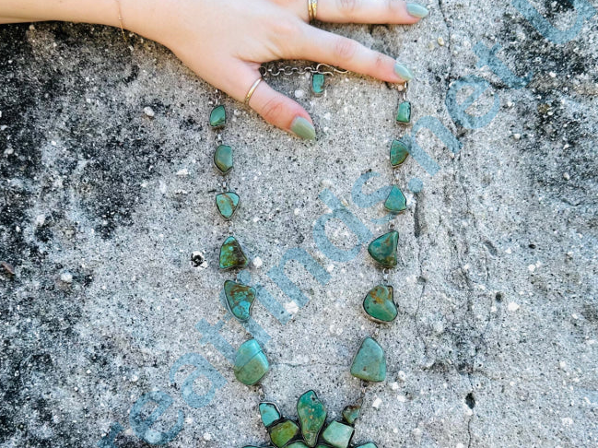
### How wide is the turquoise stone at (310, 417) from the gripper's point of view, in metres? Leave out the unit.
0.016

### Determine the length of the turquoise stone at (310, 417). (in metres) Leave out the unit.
0.032

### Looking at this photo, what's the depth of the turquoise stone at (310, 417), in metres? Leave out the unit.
0.530

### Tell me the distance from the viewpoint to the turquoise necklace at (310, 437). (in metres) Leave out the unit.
0.529

